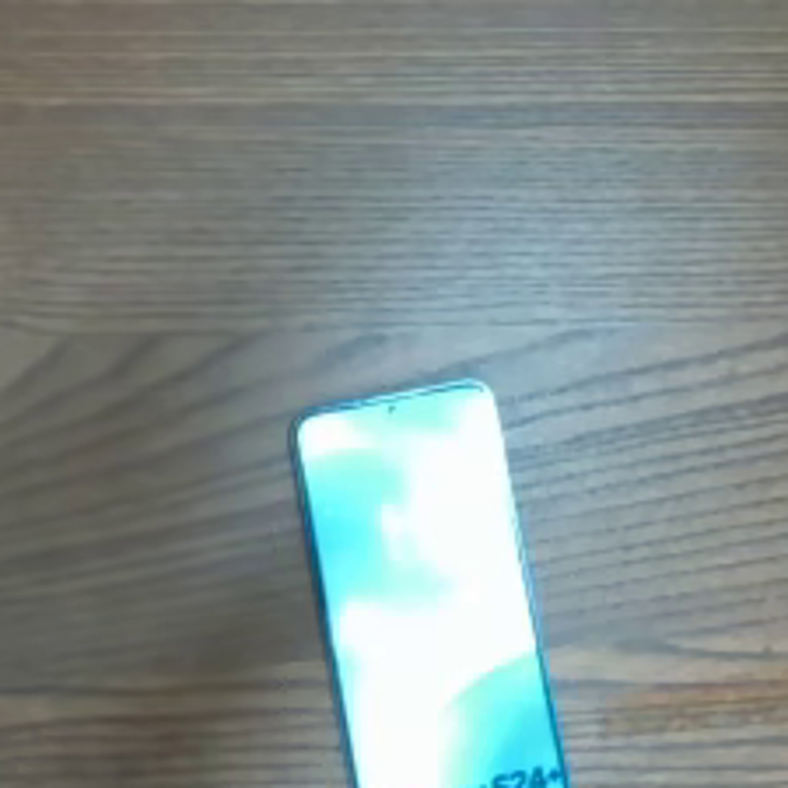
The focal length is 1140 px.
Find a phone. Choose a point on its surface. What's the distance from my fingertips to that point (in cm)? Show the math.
Where the fingertips would meet: pixel (484, 643), depth ≈ 9.5 cm
Phone: pixel (404, 460), depth ≈ 42.2 cm
Ahead = object depth − fingertip depth = 42.2 − 9.5 = 32.7 cm
Right of the fingertips ≈ -3.3 cm
Down from the fingertips ≈ 4.8 cm
Straight-line distance = √(ahead² + right² + down²) = √(32.7² + (-3.3)² + 4.8²) = 33.2 cm
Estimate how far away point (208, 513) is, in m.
0.415
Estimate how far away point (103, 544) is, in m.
0.407
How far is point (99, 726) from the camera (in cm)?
39.6
